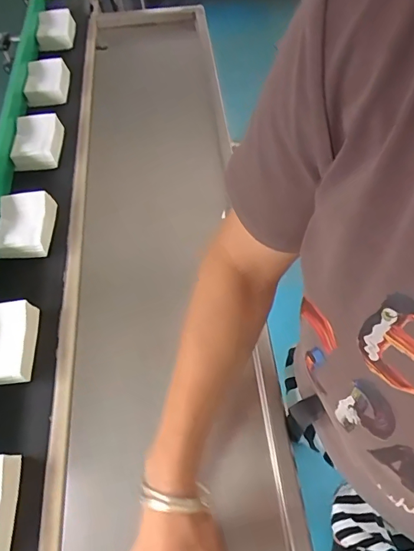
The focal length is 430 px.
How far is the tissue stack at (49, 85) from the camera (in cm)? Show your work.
Endpoints: (46, 58), (46, 106)
Physical span ≈ 9.3 cm
Span in pixels = 106 - 58 = 48 px
Distance = focal length · physical span / span in pixels = 430 · 9.3 / 48 = 83.3 cm
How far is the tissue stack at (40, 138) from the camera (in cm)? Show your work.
Endpoints: (37, 114), (37, 171)
Physical span ≈ 9.7 cm
Span in pixels = 171 - 114 = 57 px
Distance = focal length · physical span / span in pixels = 430 · 9.7 / 57 = 73.2 cm
